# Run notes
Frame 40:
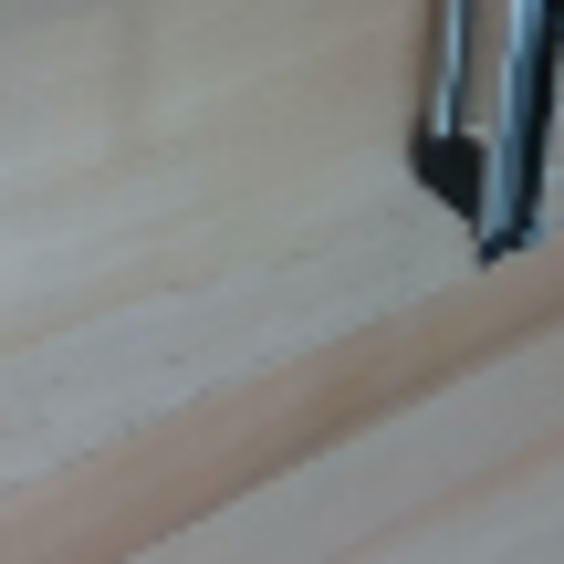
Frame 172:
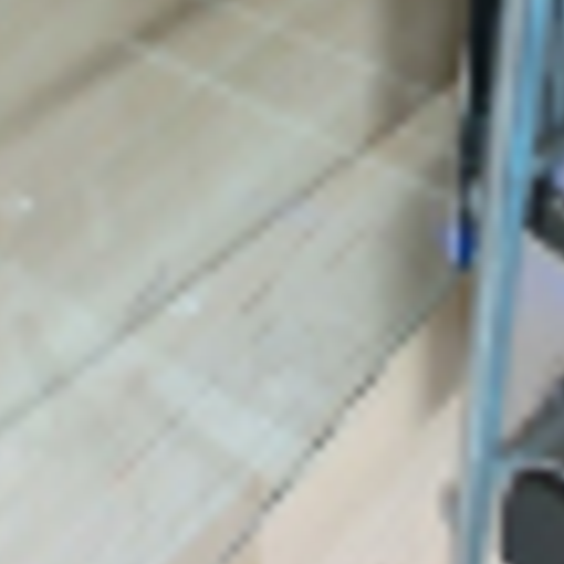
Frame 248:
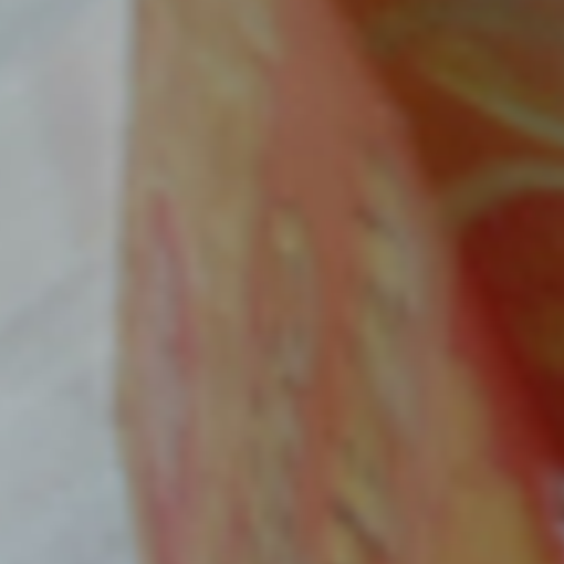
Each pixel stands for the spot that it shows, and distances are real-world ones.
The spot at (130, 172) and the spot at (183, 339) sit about 1.5 inches from each other.
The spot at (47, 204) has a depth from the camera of 9.6 inches.
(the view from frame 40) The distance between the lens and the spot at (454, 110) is 17.5 inches.
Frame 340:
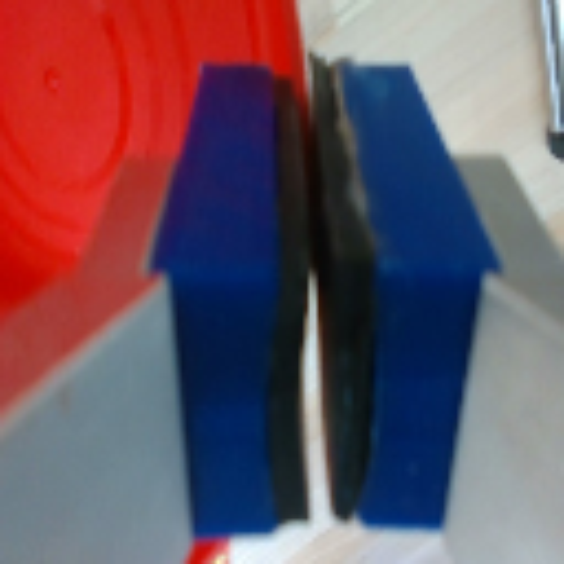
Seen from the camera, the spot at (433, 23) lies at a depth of 14.9 inches.
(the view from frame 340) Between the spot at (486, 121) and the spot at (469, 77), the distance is 1.2 inches.
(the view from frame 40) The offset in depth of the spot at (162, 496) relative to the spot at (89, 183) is 2.3 inches.
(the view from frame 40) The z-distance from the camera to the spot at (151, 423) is 16.6 inches.
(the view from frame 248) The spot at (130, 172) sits 9.4 inches from the camera.
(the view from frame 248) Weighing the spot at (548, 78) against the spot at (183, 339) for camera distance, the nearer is the spot at (548, 78).
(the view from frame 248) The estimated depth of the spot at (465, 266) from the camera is 4.4 inches.
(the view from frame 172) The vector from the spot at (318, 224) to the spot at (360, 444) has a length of 2.3 inches.
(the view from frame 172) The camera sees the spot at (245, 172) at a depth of 9.4 inches.
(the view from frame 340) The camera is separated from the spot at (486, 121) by 16.0 inches.
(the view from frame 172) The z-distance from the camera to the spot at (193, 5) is 8.5 inches.
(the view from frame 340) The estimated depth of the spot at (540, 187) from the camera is 17.0 inches.
